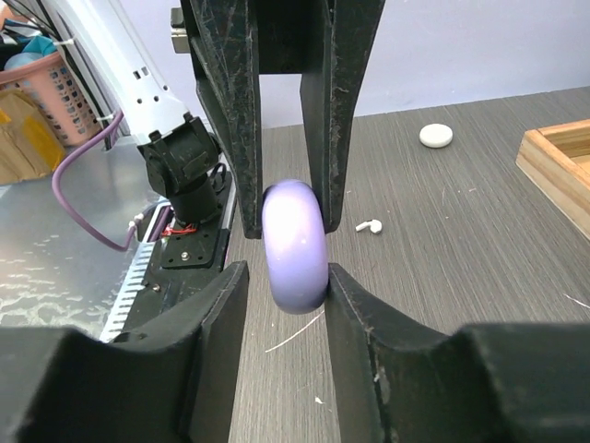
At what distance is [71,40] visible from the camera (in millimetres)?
645

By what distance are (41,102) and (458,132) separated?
768 millimetres

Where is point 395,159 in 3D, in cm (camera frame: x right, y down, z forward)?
(16.5, -10.3, 56.3)

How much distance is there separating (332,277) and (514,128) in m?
0.591

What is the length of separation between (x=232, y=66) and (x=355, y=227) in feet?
1.258

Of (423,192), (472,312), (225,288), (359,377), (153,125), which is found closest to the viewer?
(359,377)

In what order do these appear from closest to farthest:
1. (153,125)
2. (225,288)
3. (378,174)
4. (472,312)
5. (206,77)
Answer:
(225,288)
(206,77)
(472,312)
(153,125)
(378,174)

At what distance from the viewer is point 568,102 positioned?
0.600 meters

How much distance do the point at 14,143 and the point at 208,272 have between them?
1.569 ft

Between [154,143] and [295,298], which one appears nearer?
[295,298]

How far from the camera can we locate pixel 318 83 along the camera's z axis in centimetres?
12.1

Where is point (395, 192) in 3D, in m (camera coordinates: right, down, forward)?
(0.148, -0.047, 0.508)

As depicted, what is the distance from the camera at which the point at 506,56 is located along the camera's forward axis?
0.647 metres

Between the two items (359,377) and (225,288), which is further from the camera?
(225,288)

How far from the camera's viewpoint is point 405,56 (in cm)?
65.0

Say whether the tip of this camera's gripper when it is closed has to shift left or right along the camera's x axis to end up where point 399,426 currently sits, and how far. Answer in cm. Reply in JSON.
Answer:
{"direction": "right", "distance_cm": 1.9}

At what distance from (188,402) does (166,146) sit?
383 mm

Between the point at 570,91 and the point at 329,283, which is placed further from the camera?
the point at 570,91

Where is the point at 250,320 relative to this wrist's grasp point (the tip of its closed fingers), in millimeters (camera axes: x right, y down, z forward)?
(-41, 86, 247)

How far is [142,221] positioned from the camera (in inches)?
21.71

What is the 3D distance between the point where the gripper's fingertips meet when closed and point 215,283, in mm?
39

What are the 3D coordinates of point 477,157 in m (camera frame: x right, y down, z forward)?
(0.278, -0.101, 0.535)

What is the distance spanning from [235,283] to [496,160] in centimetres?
52.8

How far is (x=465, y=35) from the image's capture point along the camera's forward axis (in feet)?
2.049

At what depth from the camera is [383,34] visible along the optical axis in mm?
623

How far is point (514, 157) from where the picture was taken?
1.709 feet

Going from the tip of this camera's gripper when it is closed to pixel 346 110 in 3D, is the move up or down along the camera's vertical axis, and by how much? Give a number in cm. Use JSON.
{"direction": "up", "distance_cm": 5.4}
